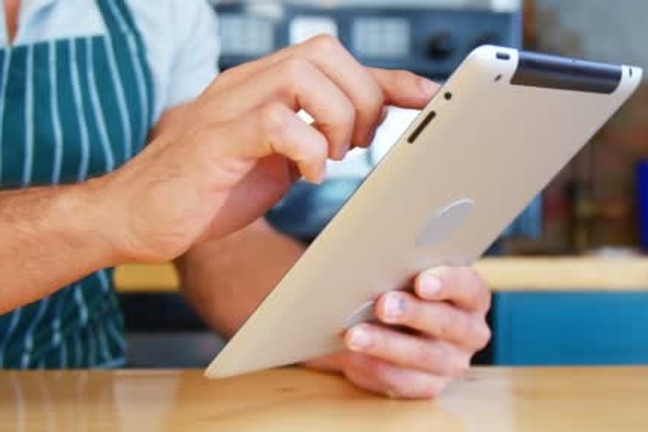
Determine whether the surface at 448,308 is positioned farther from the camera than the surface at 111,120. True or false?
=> false
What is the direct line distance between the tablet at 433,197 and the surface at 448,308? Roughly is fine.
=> roughly 11 centimetres
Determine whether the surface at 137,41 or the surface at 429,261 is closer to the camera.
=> the surface at 429,261
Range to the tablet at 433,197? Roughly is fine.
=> roughly 86 centimetres
